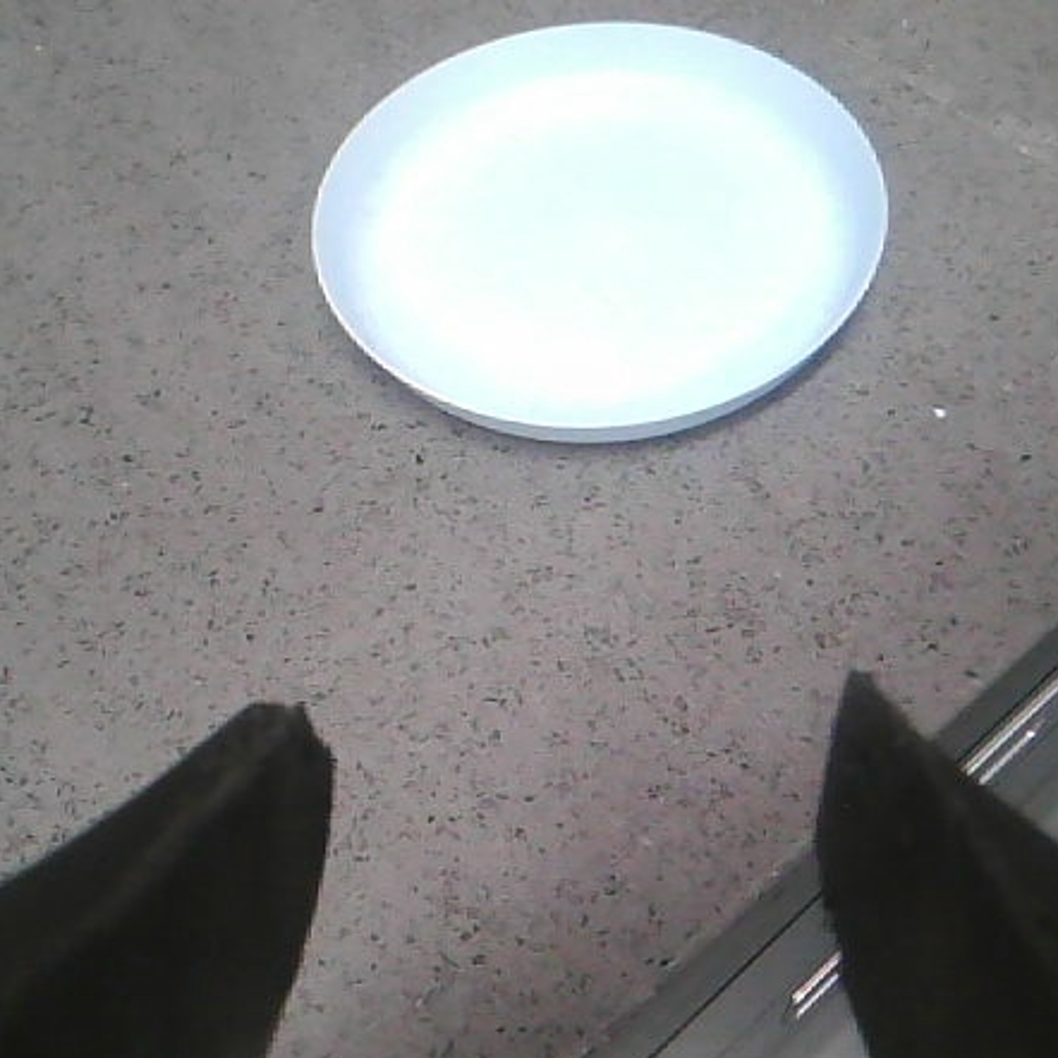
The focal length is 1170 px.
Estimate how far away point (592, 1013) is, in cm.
26.5
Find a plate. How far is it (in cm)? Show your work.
Location: (590, 233)
Edge pixels: (312, 232), (884, 232)
Span in pixels = 884 − 312 = 572 px
Real span ≈ 18.2 cm
Distance = focal length × real span / span in pixels = 1170 × 18.2 / 572 = 37.2 cm
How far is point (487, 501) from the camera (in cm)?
34.2
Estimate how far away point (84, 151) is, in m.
0.441
